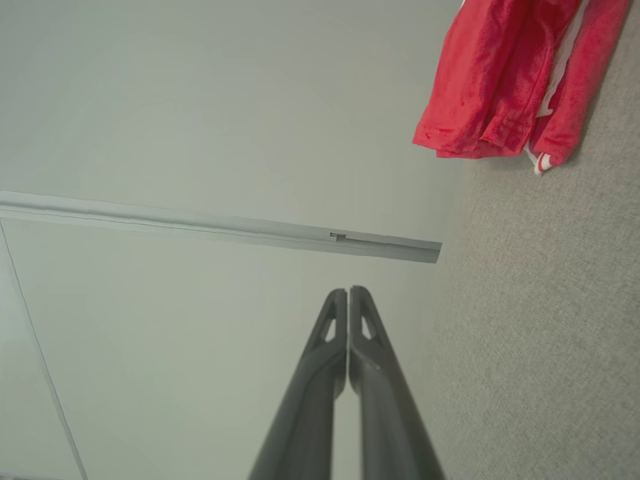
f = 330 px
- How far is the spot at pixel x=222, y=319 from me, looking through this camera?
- about 0.836 metres
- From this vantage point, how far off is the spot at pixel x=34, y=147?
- about 0.702 metres
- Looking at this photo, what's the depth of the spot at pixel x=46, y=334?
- about 0.853 metres
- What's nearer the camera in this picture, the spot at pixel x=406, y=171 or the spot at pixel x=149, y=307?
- the spot at pixel x=406, y=171
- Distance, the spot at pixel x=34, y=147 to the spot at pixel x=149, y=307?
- about 0.411 metres
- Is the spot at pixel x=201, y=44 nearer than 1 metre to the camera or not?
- yes
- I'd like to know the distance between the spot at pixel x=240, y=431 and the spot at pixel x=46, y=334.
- about 0.583 metres
